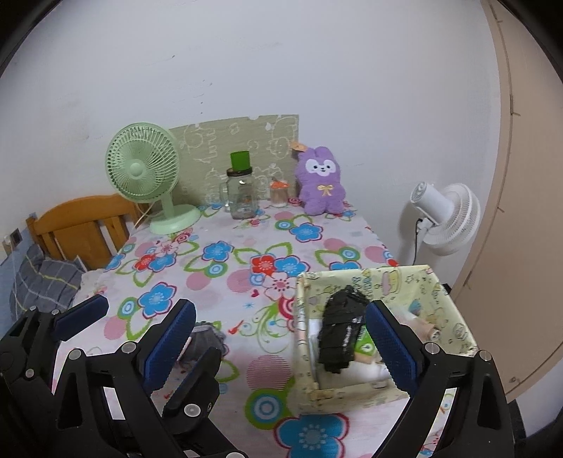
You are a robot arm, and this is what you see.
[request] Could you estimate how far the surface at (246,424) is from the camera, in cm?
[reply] roughly 18.3 cm
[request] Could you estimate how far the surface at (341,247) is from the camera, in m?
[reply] roughly 0.474 m
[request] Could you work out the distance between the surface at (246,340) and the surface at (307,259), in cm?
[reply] roughly 21.6 cm
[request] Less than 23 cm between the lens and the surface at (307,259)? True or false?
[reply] false
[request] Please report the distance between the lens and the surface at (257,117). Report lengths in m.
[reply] roughly 0.584 m
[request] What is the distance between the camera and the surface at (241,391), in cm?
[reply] roughly 22.2 cm
